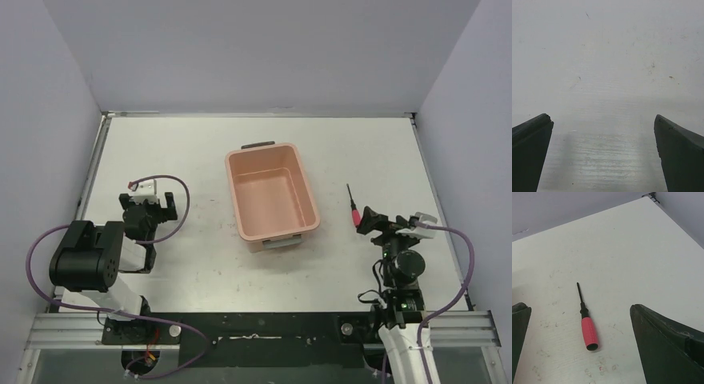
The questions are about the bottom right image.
The distance from the fingertips to the screwdriver at 586,321 is 0.15 metres.
